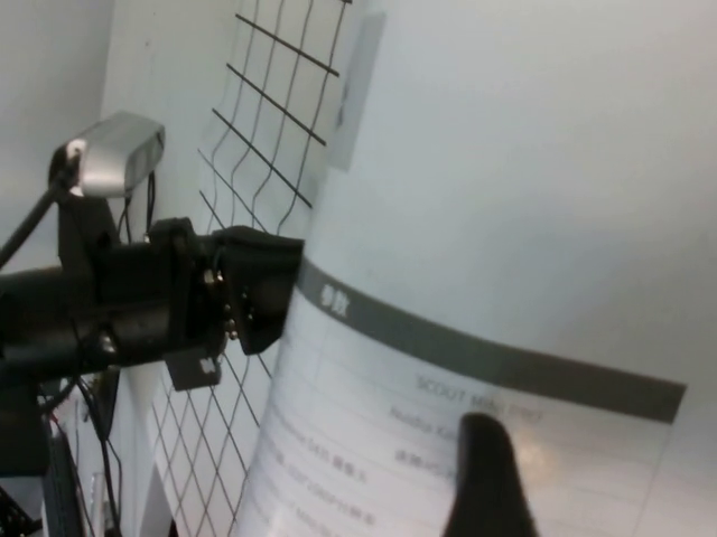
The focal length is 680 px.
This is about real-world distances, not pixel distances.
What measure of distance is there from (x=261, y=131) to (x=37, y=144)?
0.952 meters

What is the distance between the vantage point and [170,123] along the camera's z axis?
0.724m

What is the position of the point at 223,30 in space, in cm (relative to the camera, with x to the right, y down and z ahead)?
(-11.5, -21.9, 59.2)

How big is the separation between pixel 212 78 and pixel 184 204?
126 millimetres

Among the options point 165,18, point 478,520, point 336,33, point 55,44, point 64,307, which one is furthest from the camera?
point 55,44

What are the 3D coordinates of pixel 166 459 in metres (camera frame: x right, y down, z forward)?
(-0.184, 0.171, 0.661)

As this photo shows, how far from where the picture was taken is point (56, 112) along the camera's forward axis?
125.8cm

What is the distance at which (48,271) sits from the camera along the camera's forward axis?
1.113ft

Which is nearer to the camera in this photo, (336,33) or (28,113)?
(336,33)

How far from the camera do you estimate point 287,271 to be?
0.339 m

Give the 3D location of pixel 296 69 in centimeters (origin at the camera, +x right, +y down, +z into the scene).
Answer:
(-4.0, -14.4, 45.9)

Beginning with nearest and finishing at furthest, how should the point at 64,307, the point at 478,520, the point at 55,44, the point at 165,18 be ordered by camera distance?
the point at 478,520 < the point at 64,307 < the point at 165,18 < the point at 55,44

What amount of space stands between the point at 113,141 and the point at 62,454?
0.911 meters

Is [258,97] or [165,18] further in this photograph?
[165,18]

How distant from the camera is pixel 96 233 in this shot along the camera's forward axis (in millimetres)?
340

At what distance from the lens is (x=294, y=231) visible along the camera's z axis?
1.476ft

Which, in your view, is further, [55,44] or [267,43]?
[55,44]

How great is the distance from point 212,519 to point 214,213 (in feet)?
0.831

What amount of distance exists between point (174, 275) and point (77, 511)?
843 mm

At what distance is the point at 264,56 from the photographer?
1.669 feet

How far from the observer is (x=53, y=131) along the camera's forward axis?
127.5 cm

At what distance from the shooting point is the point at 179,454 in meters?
0.623

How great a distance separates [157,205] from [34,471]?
0.314 meters
